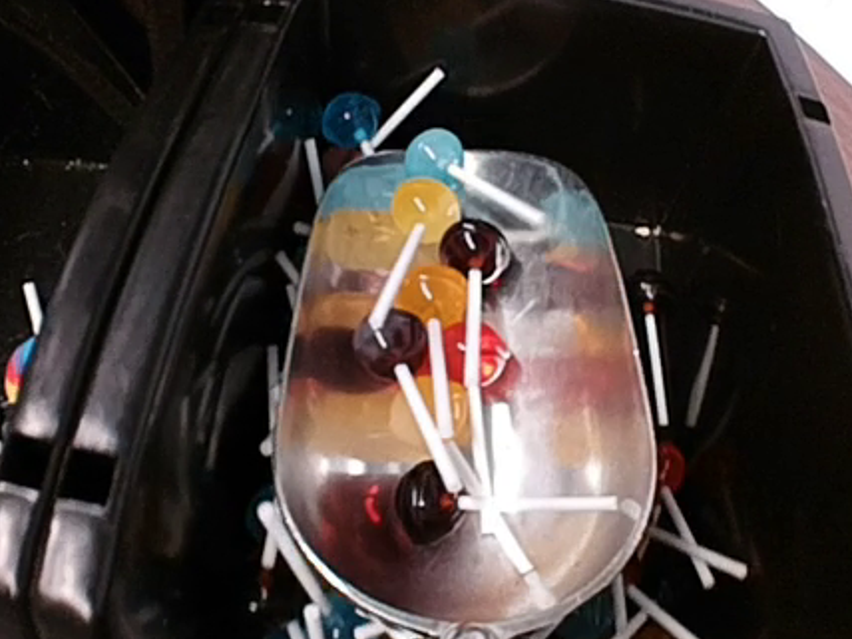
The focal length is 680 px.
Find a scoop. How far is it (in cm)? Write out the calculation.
Location: (566, 421)
Edge pixels: (275, 469), (653, 469)
Apparent size = 653 − 275 = 378 px
Real size ≈ 6.3 cm
Depth = focal length × real size ÷ apparent size = 680 × 6.3 ÷ 378 = 11.3 cm
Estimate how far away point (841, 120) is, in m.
0.41
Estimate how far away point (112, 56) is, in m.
0.14
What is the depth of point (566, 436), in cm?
11.7
